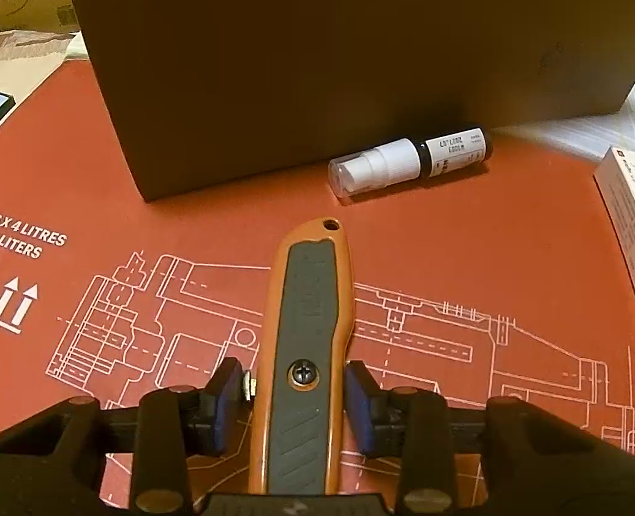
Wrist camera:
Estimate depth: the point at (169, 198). 21.6 cm
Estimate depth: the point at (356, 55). 17.8 cm
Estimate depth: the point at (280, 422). 13.5 cm
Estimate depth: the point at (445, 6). 16.7 cm
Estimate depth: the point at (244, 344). 17.7 cm
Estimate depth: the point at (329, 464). 12.8 cm
